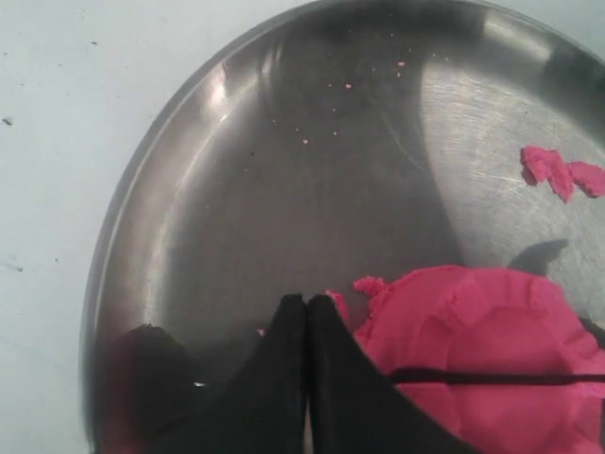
Figure out whether pixel (123, 33) or the dough @ (482, 331) is nearer the camera. Tell me briefly. -> The dough @ (482, 331) is nearer the lens.
How far from the camera would you say pixel (393, 341) is? No need to be exact. Tell me briefly. -> Around 13 centimetres.
i need the depth for pixel (418, 152)
No need to be exact. Tell me briefly. -> That's 18 centimetres.
Of the blade @ (492, 379) and pixel (530, 69), which has the smaller depth? Tell me briefly. -> The blade @ (492, 379).
Which has more distance from the camera: pixel (303, 377) or pixel (485, 32)? Tell me briefly. -> Pixel (485, 32) is farther.
